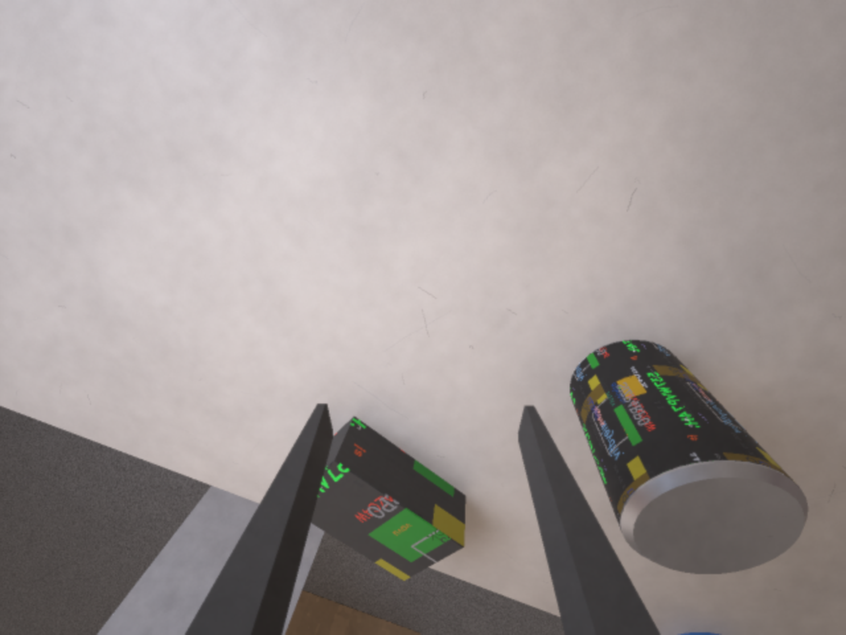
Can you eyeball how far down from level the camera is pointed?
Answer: approximately 63°
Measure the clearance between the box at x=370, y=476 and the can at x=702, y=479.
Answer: approximately 136mm
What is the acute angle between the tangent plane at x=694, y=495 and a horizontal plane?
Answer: approximately 0°
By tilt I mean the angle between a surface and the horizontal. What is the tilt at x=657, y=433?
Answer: approximately 90°
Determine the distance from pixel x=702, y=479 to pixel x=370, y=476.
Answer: approximately 207mm
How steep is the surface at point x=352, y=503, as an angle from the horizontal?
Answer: approximately 0°
